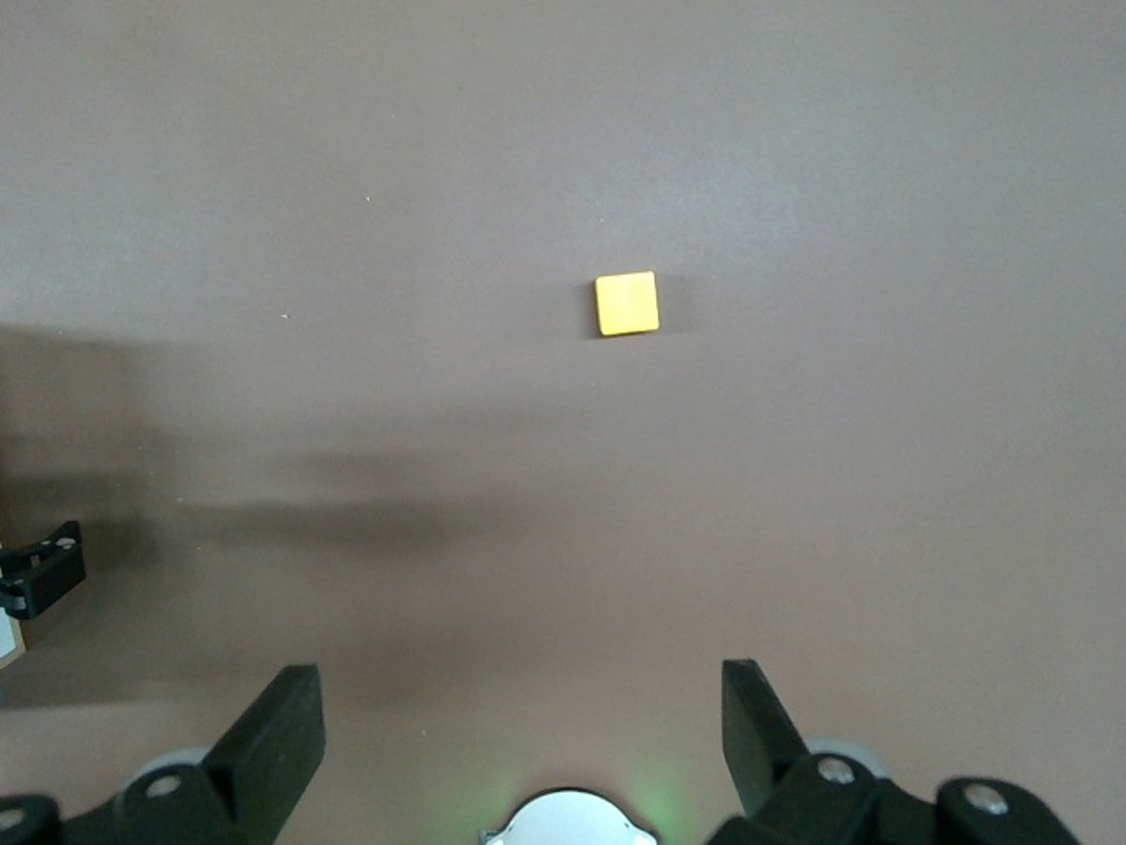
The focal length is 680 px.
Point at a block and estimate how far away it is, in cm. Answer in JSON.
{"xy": [627, 294], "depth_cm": 59.7}
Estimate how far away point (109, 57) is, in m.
0.608
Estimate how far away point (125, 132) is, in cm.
61.9
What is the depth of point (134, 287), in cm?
64.6
